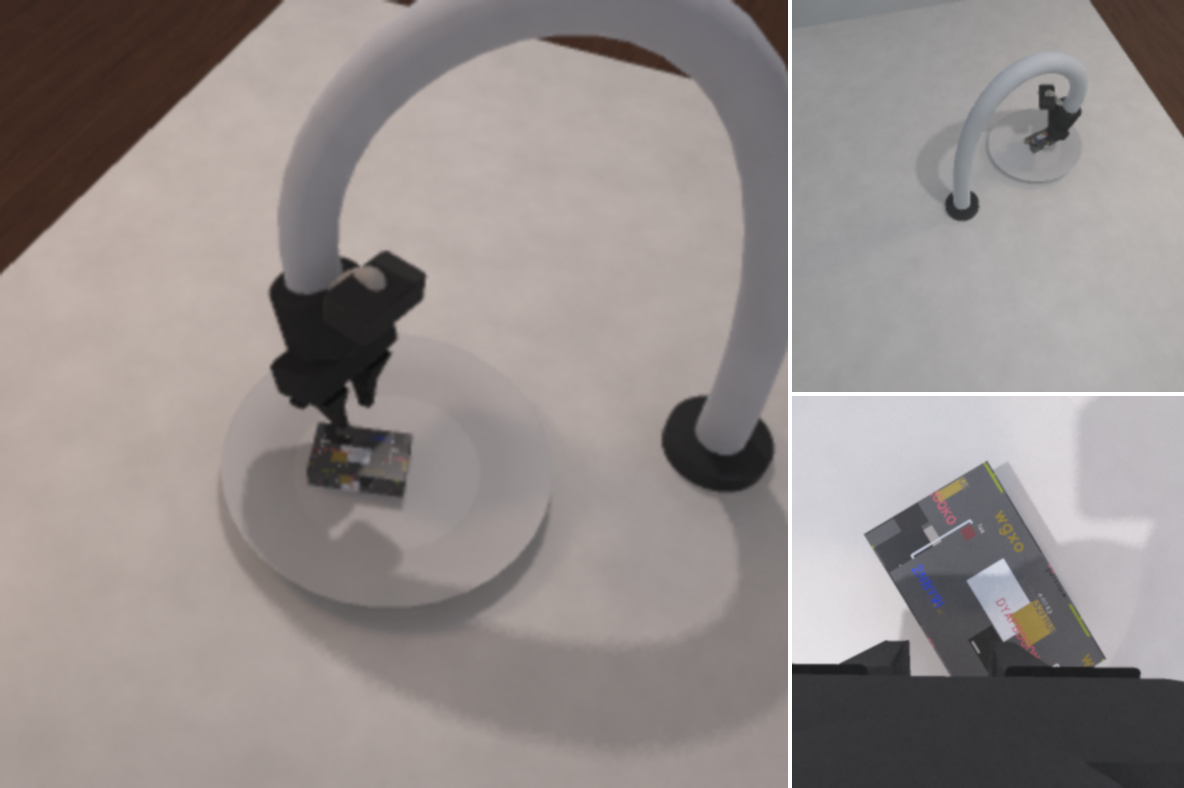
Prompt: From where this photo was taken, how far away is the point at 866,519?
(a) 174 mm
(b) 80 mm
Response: a

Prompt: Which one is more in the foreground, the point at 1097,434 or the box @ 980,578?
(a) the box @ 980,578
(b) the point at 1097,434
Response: a

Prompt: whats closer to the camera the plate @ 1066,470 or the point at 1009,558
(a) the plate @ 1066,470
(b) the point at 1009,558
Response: b

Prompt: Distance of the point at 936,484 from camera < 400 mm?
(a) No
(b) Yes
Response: b

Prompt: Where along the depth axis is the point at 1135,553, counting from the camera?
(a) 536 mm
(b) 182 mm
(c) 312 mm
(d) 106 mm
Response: b

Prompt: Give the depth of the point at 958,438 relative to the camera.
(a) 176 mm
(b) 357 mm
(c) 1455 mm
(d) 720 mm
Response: a

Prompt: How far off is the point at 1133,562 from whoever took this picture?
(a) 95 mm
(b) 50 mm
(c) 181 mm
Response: c

